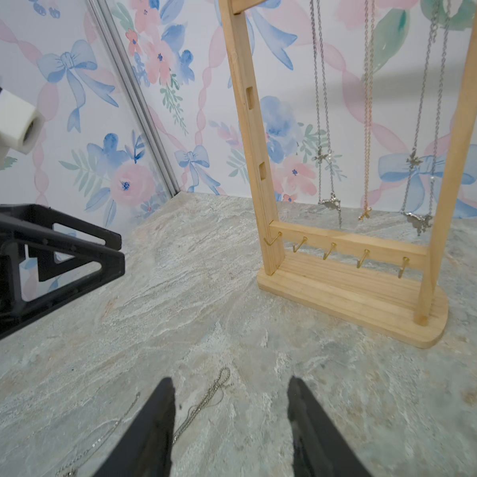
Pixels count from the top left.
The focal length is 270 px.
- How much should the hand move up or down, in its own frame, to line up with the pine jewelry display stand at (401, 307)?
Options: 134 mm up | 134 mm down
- 134 mm down
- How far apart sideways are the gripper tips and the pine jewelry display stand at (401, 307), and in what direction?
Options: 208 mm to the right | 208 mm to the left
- 208 mm to the right
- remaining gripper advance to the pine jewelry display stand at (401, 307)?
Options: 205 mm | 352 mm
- 205 mm
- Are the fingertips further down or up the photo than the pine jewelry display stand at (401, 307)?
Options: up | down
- down
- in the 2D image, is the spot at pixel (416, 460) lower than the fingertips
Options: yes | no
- yes
